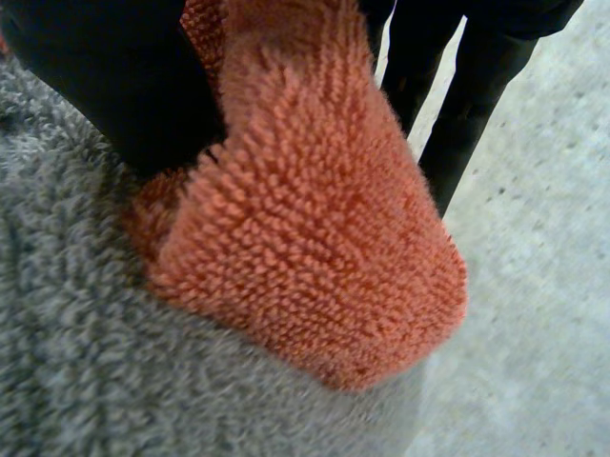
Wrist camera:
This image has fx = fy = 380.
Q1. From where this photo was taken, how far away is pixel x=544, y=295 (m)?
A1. 0.461 meters

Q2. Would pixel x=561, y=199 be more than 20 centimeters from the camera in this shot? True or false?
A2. true

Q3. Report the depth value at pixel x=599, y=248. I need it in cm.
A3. 46.2 centimeters

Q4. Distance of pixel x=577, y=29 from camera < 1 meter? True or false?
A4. true

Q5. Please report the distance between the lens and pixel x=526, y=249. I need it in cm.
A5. 47.2 centimeters

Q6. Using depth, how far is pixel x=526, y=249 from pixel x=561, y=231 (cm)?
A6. 5.0 centimeters

